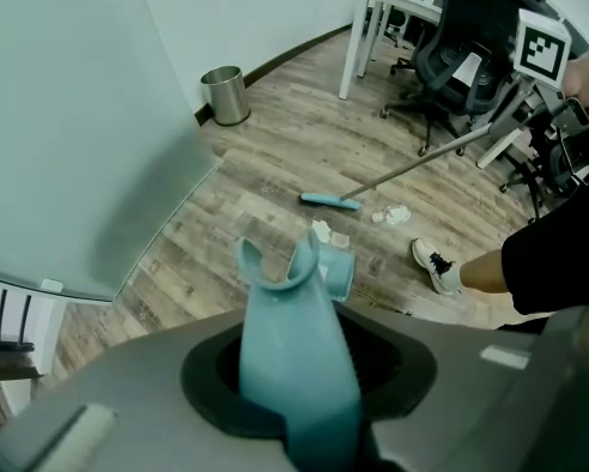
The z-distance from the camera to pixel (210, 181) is 842 millimetres.
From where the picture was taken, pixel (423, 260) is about 665 millimetres away.
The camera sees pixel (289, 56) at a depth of 1231 millimetres.
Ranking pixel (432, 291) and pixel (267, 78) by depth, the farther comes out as pixel (267, 78).
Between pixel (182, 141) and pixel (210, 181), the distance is 251 millimetres.
